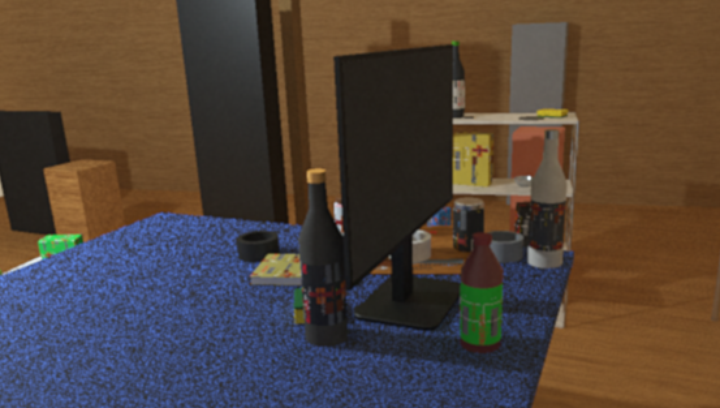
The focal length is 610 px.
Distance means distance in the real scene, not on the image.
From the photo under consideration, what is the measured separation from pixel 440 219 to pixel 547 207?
1.255 metres

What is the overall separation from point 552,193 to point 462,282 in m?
0.423

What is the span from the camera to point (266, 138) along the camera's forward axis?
9.250ft

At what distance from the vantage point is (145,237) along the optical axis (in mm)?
1688

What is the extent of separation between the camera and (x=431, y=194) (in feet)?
4.118

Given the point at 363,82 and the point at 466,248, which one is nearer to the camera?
the point at 363,82

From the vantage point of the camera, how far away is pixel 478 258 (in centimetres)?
97.0

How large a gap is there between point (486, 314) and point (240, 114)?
2.098 m

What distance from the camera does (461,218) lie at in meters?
1.437

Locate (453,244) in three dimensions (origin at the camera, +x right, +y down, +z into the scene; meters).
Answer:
(0.229, 0.099, 1.479)

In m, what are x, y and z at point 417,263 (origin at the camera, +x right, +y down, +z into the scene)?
(0.133, 0.139, 1.399)

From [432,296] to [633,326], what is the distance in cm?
165.9

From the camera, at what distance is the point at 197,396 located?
0.909m

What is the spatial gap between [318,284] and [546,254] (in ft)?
1.910

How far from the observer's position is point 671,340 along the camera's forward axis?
2.363 metres

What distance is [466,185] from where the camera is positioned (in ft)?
8.409

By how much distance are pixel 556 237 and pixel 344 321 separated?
552mm

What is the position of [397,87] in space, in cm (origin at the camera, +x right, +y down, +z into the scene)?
(6.4, -19.5, 103.7)

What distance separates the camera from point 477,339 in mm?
992
